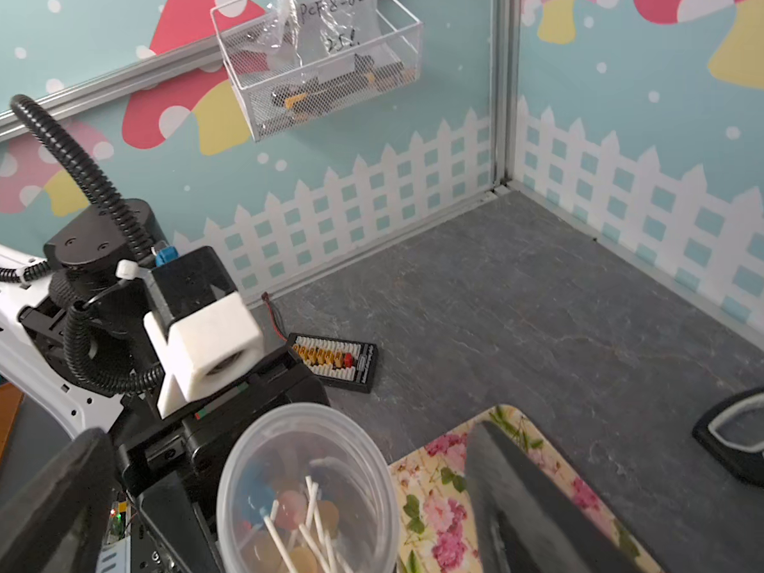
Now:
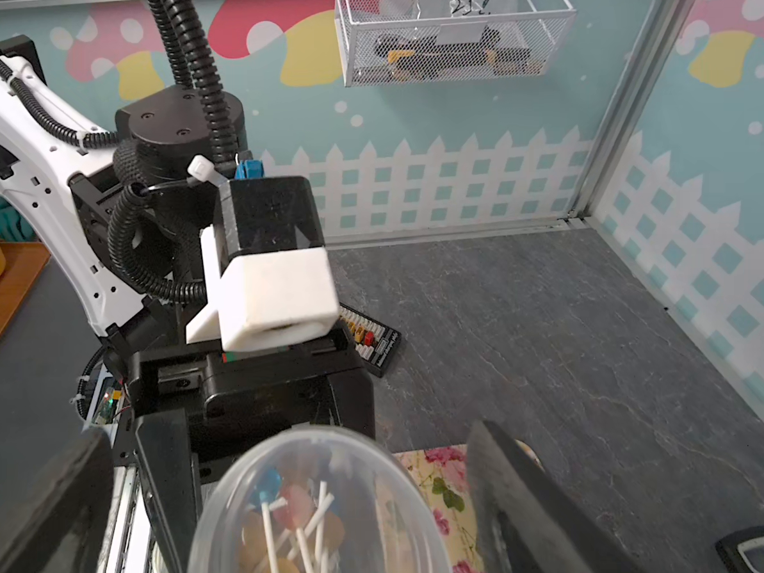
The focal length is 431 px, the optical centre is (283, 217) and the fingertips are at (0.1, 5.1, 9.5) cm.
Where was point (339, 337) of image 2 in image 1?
[286, 358]
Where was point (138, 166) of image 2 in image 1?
[72, 289]
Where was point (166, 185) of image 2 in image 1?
[102, 294]
